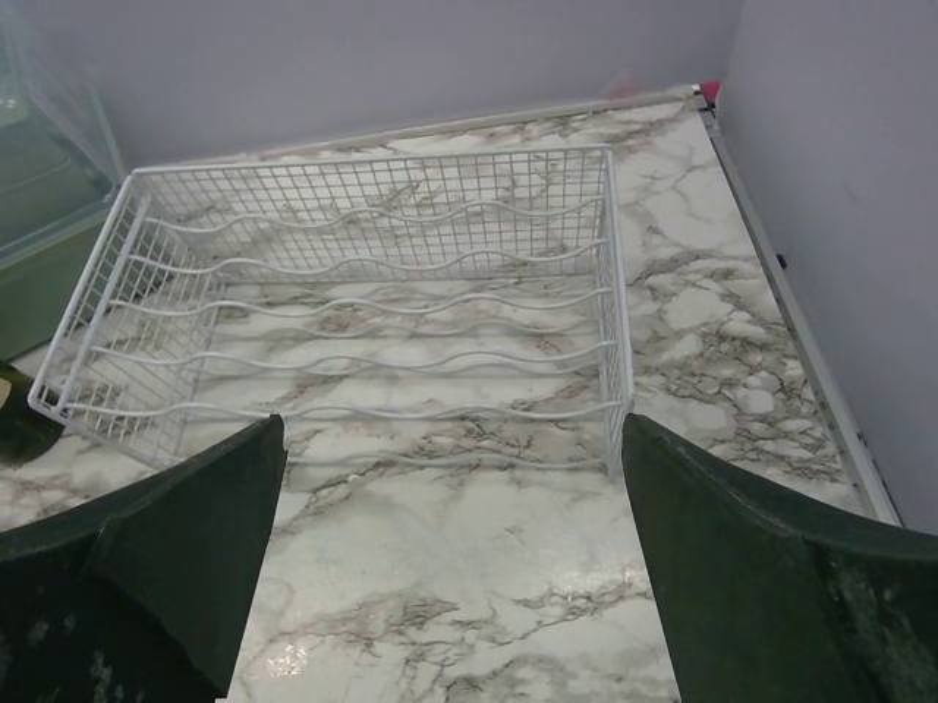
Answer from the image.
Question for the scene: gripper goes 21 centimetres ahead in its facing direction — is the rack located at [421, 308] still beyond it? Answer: Yes.
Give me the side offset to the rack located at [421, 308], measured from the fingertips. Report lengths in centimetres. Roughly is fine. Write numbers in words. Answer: Left four centimetres.
